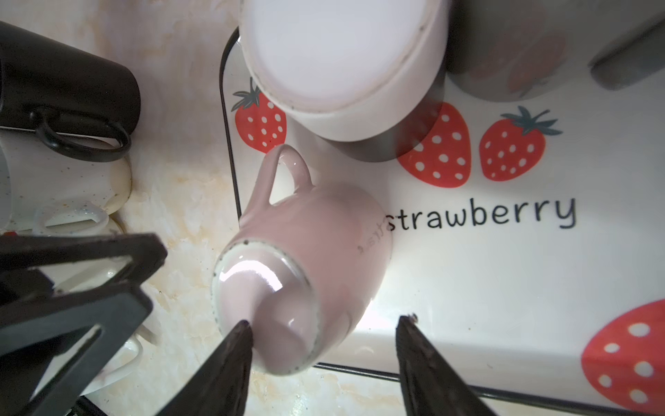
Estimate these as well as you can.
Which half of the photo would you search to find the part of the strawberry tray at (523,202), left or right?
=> right
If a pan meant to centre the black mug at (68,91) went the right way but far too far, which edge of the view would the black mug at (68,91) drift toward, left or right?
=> right
